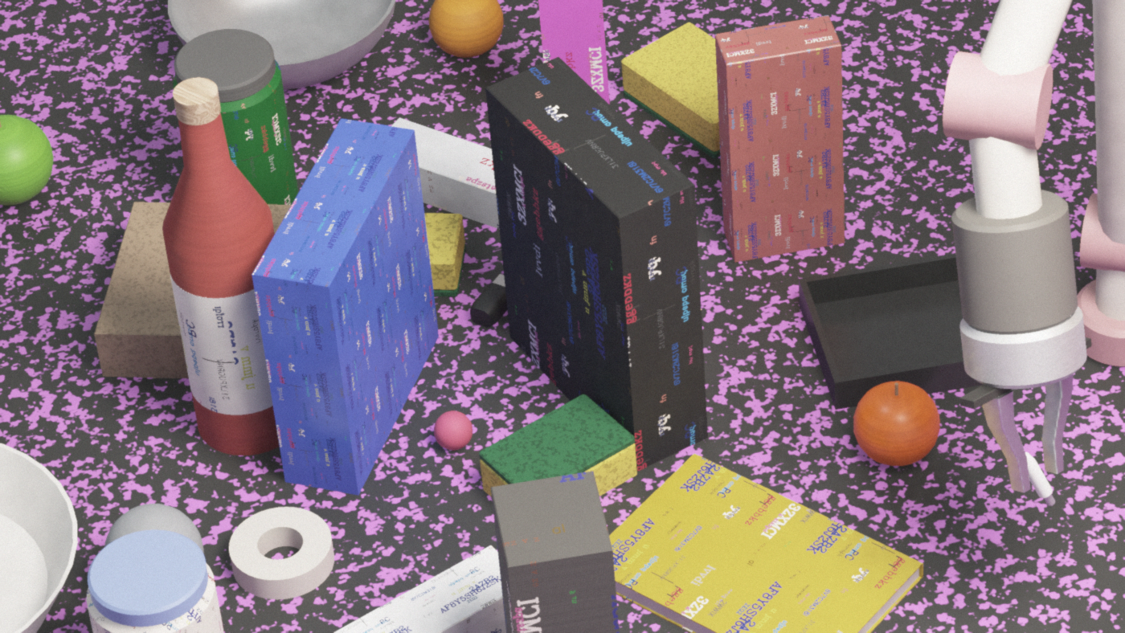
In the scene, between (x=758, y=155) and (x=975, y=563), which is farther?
(x=758, y=155)

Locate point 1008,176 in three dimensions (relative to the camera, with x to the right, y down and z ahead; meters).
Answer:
(0.273, -0.086, 2.210)

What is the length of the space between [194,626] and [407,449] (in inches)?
10.92

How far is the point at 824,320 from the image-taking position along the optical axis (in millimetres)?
2649

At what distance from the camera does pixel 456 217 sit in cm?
271.4

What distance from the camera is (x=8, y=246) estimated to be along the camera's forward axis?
2777mm

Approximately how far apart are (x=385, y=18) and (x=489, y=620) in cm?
63.6

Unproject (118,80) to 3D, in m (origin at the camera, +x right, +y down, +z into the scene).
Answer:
(-0.360, -0.191, 2.925)

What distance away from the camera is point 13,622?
2469 mm

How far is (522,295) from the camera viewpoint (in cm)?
260.3

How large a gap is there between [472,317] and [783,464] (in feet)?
0.906

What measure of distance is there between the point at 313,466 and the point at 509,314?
201mm

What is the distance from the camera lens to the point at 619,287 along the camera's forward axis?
243.7 centimetres

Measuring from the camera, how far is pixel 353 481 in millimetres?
2537

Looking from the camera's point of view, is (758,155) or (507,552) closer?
(507,552)

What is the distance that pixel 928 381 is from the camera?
2.578 metres

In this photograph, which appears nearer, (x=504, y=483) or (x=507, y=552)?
(x=507, y=552)
